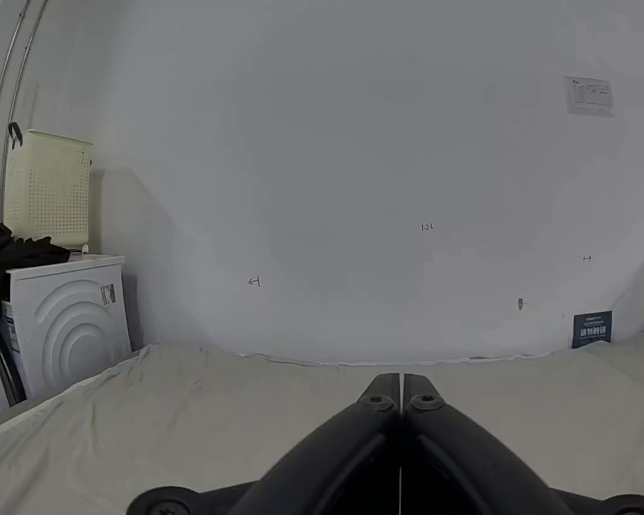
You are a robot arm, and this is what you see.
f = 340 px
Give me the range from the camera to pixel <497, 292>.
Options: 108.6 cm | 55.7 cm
108.6 cm
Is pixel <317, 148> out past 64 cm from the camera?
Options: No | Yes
Yes
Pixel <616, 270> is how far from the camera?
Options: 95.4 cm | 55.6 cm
95.4 cm
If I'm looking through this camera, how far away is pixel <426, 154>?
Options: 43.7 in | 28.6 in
43.7 in
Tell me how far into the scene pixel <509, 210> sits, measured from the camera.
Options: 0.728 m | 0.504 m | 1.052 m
1.052 m
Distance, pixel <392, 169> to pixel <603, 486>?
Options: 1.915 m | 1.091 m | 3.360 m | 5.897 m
1.091 m
